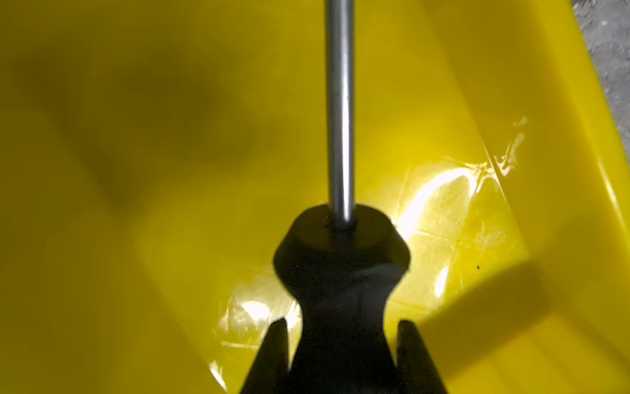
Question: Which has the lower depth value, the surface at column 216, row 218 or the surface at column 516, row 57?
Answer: surface at column 516, row 57

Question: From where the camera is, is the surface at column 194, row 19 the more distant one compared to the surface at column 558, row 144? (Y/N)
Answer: Y

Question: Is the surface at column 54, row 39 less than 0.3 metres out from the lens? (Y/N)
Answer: Y

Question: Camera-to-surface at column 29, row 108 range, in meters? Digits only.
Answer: 0.153

